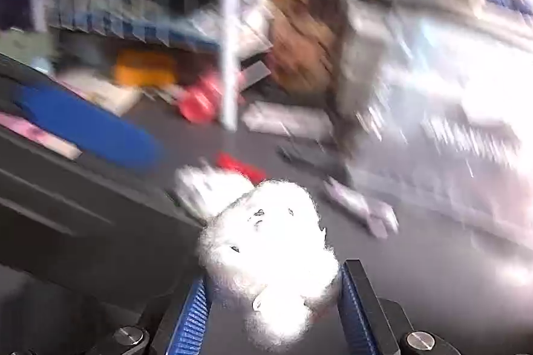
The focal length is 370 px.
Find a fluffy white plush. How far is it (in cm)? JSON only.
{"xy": [271, 268], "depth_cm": 10.8}
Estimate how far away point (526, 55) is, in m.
0.254
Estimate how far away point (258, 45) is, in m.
0.394
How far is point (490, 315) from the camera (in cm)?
20.7
